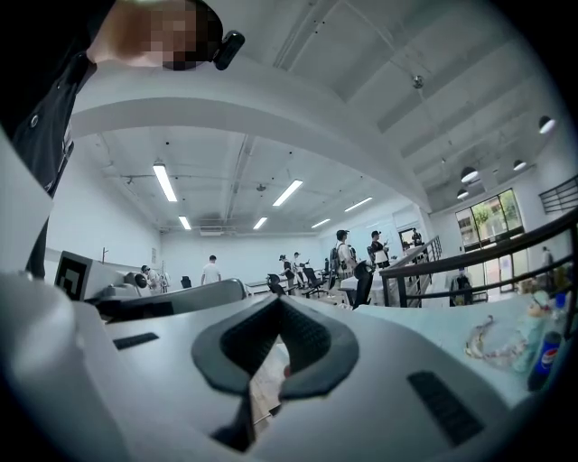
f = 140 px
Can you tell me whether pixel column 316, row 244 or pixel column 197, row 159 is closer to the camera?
pixel column 197, row 159
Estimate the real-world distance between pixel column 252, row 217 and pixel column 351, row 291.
17.1 feet
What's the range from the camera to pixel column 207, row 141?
6.6 feet
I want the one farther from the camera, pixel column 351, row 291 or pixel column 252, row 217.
pixel column 252, row 217
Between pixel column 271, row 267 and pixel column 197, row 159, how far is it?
16.4 feet
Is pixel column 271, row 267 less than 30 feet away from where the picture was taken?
yes
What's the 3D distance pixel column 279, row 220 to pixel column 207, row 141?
15.1 feet
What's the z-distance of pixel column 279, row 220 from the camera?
20.8 feet
